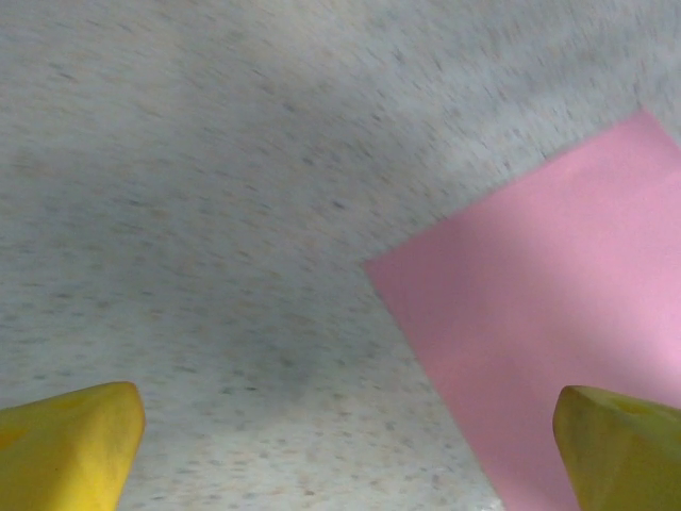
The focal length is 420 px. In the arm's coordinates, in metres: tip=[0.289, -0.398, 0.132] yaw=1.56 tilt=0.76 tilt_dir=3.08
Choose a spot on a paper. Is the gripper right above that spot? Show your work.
Paper: at (543, 290)
Where the gripper would land: (334, 391)
Offset right in the image ≈ 0.109 m
Offset up in the image ≈ 0.052 m
Image right, in the arm's axes = (cos(yaw), sin(yaw)) = (cos(1.56), sin(1.56)) = (0.011, 1.000)
Image up, in the arm's axes = (-sin(yaw), cos(yaw)) = (-1.000, 0.011)
Move = offset right × image right + offset up × image up = 0.109 × (0.011, 1.000) + 0.052 × (-1.000, 0.011) = (-0.051, 0.110) m
Target = tip + move = (0.289, -0.398) + (-0.051, 0.110) = (0.238, -0.288) m
Distance to move = √((-0.051)² + 0.110²) = 0.121 m
Lined up (within 0.02 m)? 0.121 ≥ 0.02, so no
